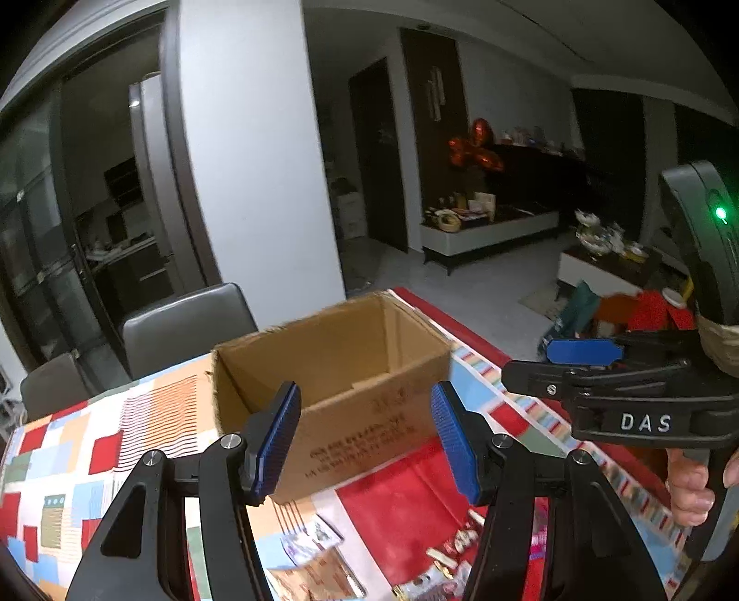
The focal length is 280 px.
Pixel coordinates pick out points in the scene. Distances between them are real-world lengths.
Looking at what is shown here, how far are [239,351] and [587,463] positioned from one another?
34.8 centimetres

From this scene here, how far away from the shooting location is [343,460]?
274 millimetres

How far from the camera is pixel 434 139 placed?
2132 millimetres

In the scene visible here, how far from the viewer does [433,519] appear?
24.8 centimetres

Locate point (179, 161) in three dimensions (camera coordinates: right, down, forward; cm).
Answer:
(-80.8, -66.3, 89.8)

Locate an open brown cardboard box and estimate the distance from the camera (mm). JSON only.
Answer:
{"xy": [350, 407], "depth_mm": 236}

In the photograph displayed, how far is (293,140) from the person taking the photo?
109.2 centimetres

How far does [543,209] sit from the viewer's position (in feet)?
8.959

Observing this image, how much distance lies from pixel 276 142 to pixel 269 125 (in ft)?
0.305

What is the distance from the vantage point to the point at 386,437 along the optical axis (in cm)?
28.5

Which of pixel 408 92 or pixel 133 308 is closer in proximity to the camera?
pixel 408 92

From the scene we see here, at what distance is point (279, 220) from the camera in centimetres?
124.1

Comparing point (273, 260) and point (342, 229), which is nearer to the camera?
point (273, 260)

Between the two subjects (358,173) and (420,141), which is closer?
(420,141)

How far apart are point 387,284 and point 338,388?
6.578ft

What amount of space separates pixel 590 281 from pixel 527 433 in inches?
68.94

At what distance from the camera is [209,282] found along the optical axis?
3.968ft

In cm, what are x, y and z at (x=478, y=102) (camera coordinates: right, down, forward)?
(114.3, -215.1, 212.8)
